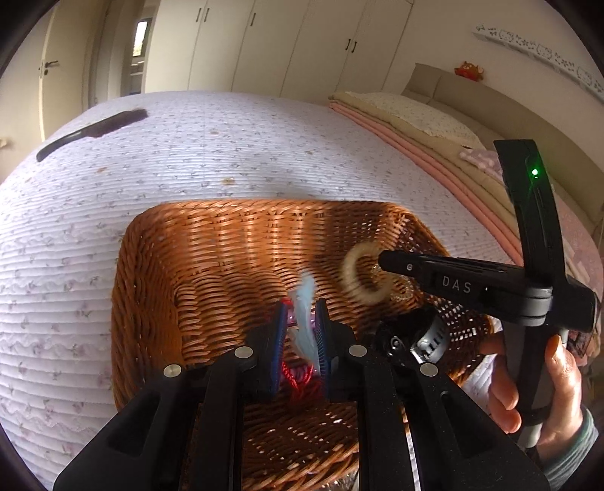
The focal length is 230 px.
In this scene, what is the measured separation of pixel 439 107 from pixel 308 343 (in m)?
1.67

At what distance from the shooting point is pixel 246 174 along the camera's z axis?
336 millimetres

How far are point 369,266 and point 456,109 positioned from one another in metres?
1.48

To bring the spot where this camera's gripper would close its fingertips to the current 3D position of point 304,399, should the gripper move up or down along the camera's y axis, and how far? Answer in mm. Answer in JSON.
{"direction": "down", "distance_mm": 61}

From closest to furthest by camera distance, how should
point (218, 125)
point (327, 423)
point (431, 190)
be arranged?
point (327, 423), point (218, 125), point (431, 190)

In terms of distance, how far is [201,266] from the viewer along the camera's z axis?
0.18 m

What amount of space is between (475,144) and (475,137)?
5.8cm

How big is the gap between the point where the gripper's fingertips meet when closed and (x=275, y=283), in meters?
0.07

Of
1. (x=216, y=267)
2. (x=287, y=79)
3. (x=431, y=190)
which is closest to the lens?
(x=216, y=267)

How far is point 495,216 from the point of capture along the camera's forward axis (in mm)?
523

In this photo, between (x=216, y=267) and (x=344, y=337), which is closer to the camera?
(x=344, y=337)

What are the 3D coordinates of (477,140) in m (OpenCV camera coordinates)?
(0.855, -0.531, 0.792)

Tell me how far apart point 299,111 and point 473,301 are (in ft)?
3.19

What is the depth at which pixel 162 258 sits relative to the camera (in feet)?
0.50

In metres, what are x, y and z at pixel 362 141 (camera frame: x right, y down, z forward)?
(0.215, -0.385, 0.739)

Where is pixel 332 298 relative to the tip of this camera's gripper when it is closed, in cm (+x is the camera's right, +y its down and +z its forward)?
(2.7, 0.8, 7.0)

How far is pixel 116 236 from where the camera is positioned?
0.19 m

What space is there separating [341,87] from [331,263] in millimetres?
2086

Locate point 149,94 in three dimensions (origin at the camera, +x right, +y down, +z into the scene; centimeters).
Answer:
(-71.6, -73.2, 72.8)

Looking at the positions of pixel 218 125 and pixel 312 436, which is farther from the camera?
pixel 218 125

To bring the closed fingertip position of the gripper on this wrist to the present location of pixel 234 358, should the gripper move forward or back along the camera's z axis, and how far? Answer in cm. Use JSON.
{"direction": "back", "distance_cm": 5.8}

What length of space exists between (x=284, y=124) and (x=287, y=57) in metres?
1.36

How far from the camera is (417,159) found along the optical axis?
0.77 meters

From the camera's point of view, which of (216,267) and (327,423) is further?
(216,267)

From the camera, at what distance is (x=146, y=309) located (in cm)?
11.1

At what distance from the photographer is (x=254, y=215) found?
0.18 m

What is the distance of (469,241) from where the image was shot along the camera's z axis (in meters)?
0.43
